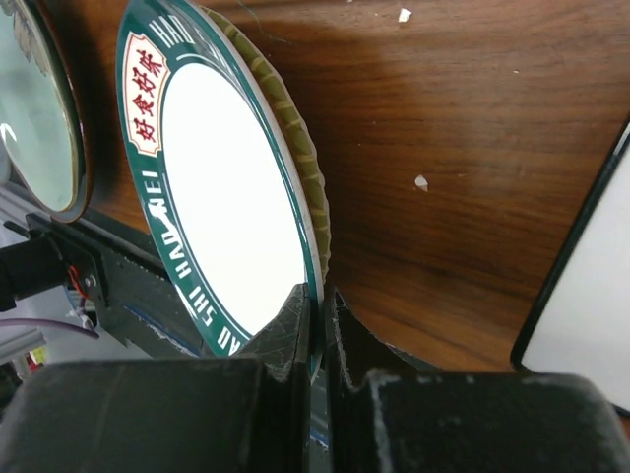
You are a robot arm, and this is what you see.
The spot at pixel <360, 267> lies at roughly 19.9 cm from the camera.
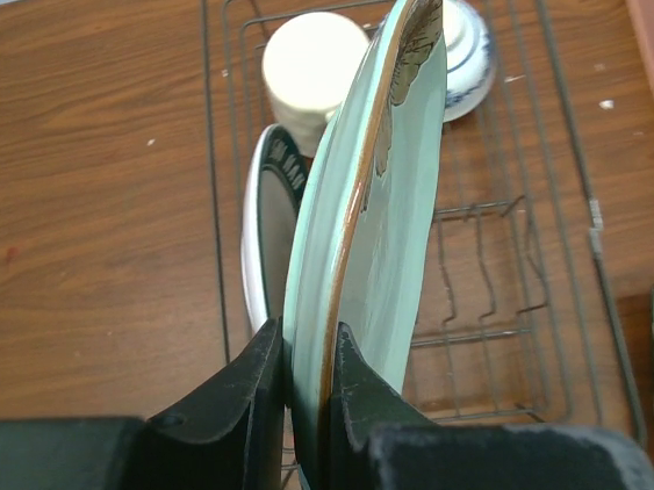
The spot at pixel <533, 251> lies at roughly 39.9 cm from the camera.
